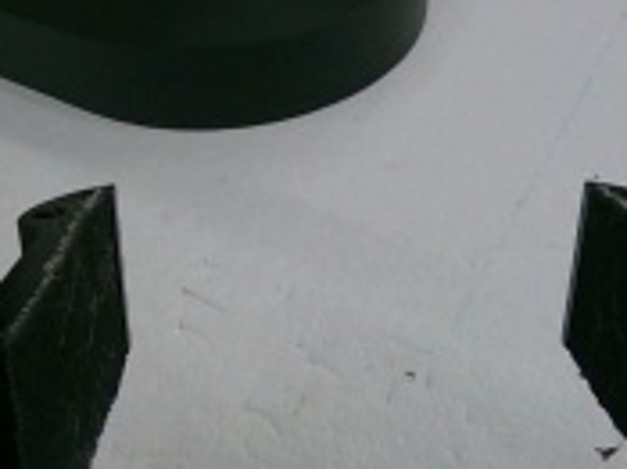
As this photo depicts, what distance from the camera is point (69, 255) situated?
8.8 cm

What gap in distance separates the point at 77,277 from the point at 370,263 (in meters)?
0.12

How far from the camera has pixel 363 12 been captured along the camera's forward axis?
0.778 feet

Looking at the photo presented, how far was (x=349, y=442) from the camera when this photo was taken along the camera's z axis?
16.8 centimetres

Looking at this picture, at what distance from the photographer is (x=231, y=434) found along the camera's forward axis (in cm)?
17.0

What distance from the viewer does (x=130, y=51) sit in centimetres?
22.7

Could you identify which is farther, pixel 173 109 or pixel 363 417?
pixel 173 109

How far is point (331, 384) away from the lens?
179mm

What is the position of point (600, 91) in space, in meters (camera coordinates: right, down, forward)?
(0.091, -0.045, 0.255)

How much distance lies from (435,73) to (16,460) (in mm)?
216

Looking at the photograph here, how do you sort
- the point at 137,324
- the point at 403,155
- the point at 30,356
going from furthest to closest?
the point at 403,155
the point at 137,324
the point at 30,356

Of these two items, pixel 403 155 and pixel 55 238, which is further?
pixel 403 155

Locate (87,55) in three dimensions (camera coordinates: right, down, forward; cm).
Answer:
(-6.8, -5.3, 23.4)

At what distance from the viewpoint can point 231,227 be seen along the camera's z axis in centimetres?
21.5

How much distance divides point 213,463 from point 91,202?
84 mm

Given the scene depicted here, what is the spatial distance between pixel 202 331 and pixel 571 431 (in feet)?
0.29

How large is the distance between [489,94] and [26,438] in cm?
21.0

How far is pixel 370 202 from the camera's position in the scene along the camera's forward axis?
8.70 inches

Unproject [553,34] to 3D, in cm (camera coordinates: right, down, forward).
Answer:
(8.3, -6.9, 27.8)

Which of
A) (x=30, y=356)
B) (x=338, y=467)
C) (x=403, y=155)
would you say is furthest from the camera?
(x=403, y=155)

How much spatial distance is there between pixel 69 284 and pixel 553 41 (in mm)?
229

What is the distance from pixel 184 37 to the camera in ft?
0.92

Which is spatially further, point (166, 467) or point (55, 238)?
point (166, 467)
